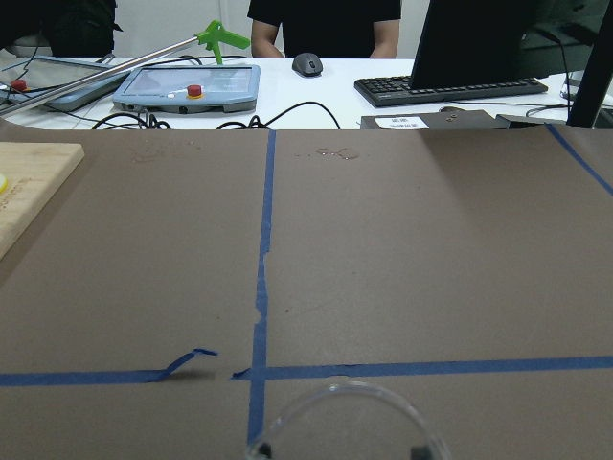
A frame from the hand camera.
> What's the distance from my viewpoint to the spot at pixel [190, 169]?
21 inches.
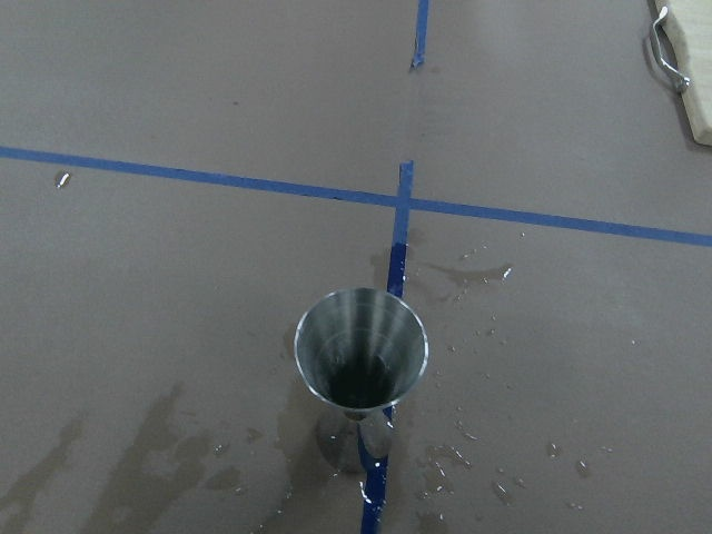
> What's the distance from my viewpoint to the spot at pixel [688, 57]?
18 inches.
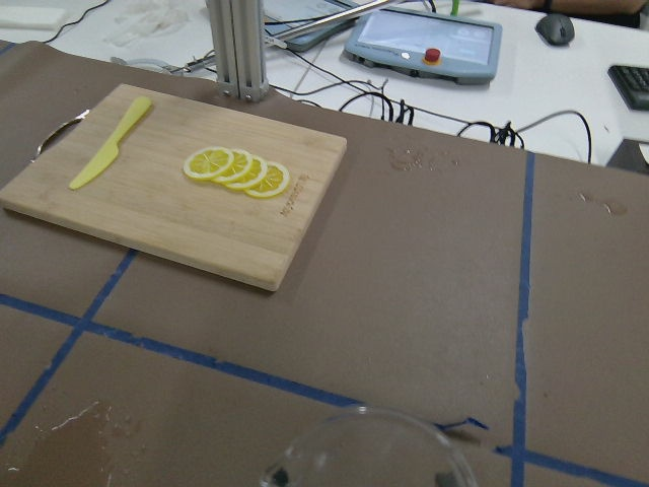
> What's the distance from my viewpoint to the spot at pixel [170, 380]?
16 inches.
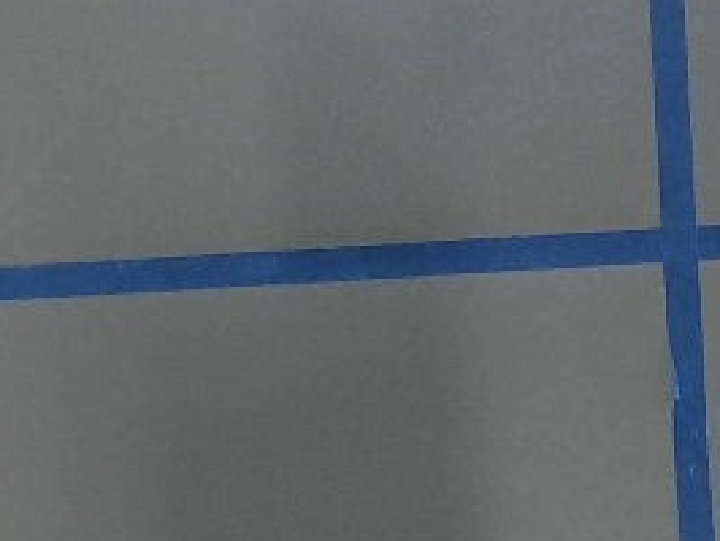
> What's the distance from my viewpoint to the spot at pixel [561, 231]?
14 inches.
